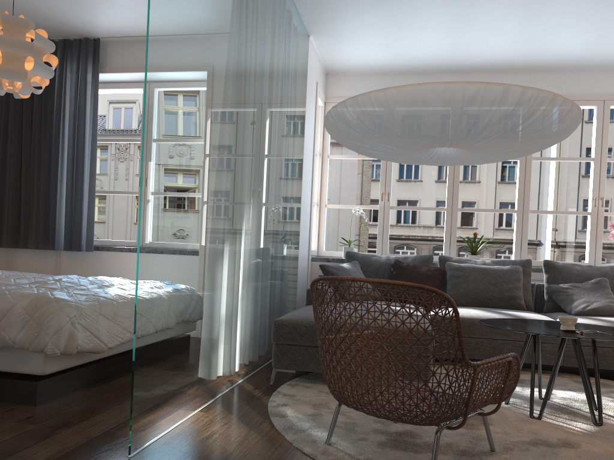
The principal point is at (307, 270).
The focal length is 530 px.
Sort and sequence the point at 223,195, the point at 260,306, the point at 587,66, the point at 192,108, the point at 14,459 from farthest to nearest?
1. the point at 587,66
2. the point at 260,306
3. the point at 223,195
4. the point at 192,108
5. the point at 14,459

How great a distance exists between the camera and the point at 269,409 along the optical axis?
2673 mm

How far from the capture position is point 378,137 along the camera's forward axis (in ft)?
9.65

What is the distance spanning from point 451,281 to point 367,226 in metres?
57.7

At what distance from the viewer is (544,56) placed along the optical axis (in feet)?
16.3

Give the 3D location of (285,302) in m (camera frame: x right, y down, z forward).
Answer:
(-0.18, 0.27, 4.36)

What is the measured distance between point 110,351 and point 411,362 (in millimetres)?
1987

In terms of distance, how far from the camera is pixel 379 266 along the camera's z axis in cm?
492

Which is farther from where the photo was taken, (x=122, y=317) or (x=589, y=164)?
(x=589, y=164)

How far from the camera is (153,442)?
7.06ft

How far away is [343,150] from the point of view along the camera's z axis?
63010 millimetres

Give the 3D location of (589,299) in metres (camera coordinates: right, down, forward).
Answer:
(2.29, 0.24, 4.29)

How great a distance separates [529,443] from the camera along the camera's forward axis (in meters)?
2.34

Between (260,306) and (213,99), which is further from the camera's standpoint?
(260,306)

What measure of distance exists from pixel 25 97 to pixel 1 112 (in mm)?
1804

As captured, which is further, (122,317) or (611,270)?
(611,270)

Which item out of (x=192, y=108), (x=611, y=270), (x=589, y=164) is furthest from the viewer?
(x=589, y=164)

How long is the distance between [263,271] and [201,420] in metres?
1.39

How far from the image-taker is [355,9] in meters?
4.22

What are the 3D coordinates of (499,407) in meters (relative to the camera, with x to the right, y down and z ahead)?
(0.75, 0.54, 2.08)

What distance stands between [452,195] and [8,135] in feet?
14.7

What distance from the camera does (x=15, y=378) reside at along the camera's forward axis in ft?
8.61

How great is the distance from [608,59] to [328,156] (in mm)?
2796
